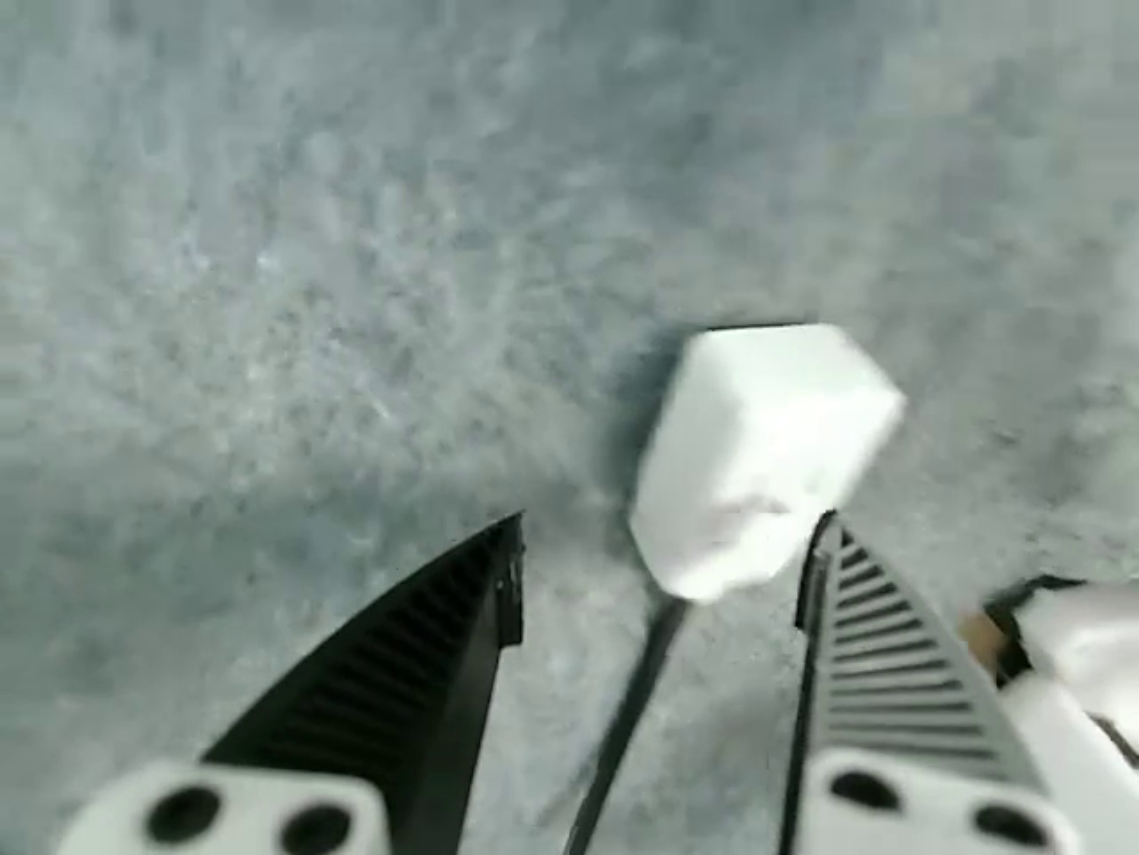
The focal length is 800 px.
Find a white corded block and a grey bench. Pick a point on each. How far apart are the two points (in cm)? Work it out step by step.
White corded block: pixel (757, 447), depth ≈ 12.3 cm
Grey bench: pixel (269, 268), depth ≈ 12.1 cm
Gap in the image plane ≈ 7.8 cm
Depth gap = 12.3 - 12.1 = 0.2 cm
Total distance = √(gap in the image plane² + depth gap²) = √(7.8² + 0.2²) = 7.8 cm
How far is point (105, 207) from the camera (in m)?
0.11
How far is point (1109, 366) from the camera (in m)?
0.17
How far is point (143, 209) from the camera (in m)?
0.11
